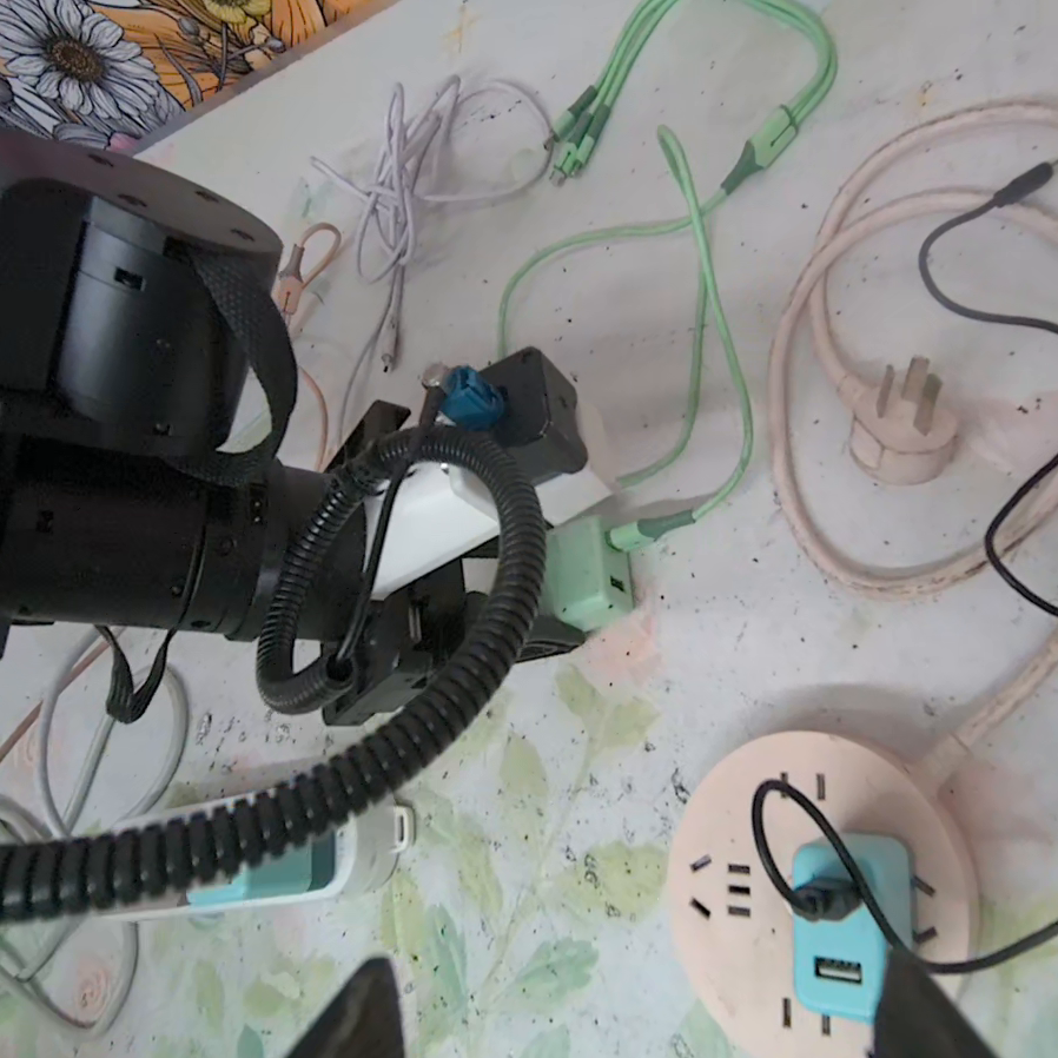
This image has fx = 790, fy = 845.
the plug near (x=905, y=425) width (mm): 35
